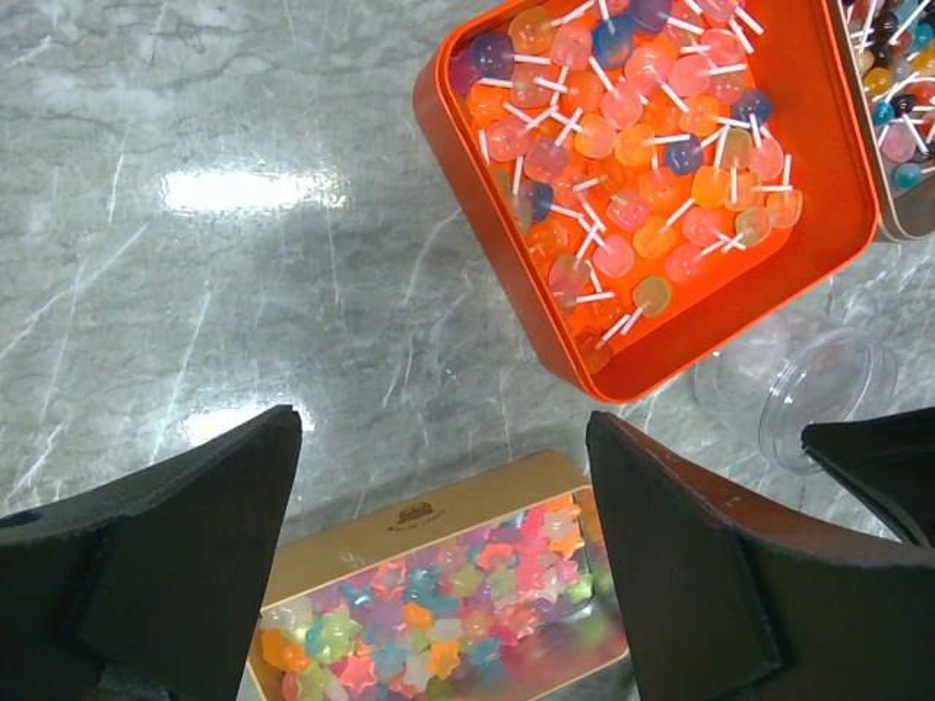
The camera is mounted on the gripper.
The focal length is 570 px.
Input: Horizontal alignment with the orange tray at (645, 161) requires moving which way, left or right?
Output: right
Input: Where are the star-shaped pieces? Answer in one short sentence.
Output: The star-shaped pieces are in the gold-coloured box.
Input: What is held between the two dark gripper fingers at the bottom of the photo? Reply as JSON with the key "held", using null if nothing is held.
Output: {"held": null}
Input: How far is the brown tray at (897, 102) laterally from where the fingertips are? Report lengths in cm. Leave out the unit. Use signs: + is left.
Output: -26.0
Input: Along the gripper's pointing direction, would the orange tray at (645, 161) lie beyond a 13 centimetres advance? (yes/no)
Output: yes
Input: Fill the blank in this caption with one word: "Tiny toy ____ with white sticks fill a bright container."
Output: Lollipops
